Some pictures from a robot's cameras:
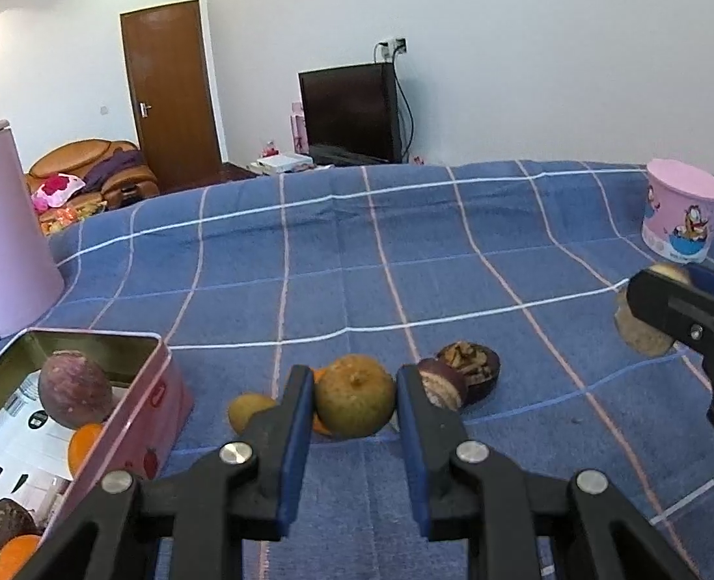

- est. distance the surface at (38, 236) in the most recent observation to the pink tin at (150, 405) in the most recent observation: 12.3 inches
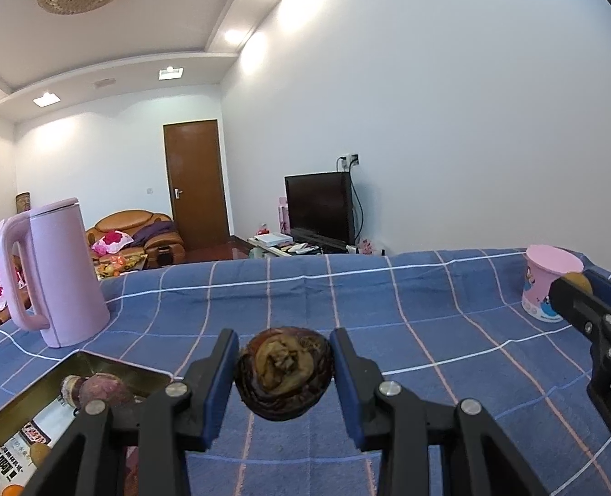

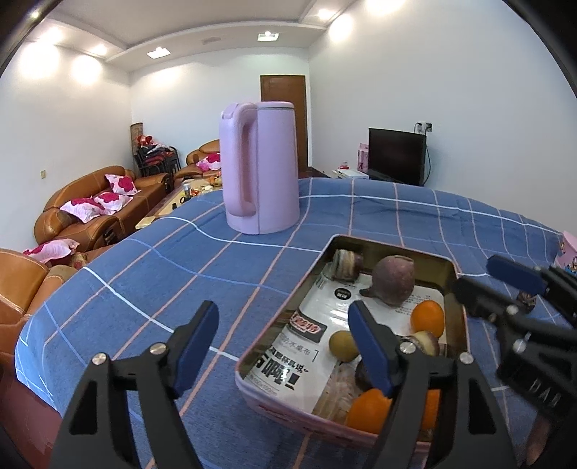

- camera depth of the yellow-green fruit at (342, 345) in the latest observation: 6.0 inches
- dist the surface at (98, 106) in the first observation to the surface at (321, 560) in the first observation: 170.7 inches
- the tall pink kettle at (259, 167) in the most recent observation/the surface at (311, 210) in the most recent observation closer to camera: the tall pink kettle at (259, 167) in the most recent observation
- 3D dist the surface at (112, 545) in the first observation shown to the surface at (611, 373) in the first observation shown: 9.8 inches
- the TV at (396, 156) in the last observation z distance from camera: 60.9 inches
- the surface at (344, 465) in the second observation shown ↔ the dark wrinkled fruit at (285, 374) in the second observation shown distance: 4.8 inches
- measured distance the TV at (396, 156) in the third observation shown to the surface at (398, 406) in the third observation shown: 76.1 inches
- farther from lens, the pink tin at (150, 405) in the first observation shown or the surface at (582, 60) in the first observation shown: the surface at (582, 60) in the first observation shown
